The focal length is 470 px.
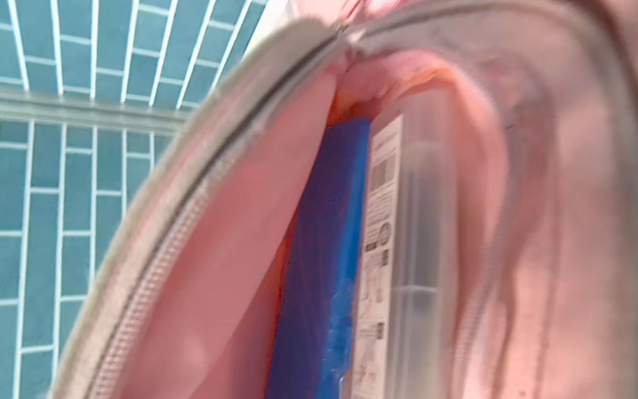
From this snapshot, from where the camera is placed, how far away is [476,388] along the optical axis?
0.402 feet

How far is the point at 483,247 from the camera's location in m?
0.132

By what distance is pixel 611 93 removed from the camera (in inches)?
4.86

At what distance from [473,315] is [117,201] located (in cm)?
77.5

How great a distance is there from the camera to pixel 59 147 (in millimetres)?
811

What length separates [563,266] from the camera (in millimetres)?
120

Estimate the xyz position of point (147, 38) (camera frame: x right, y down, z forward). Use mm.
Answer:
(-222, -200, 685)

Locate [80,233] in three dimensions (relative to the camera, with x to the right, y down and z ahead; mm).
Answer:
(-352, 50, 783)

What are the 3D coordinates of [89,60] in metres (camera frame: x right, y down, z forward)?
(-0.310, -0.179, 0.723)

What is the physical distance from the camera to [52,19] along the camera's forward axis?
0.644m

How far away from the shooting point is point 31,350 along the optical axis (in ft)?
2.353

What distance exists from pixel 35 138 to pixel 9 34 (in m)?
0.177

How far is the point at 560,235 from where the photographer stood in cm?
12.3

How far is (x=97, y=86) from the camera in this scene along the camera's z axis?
781 mm
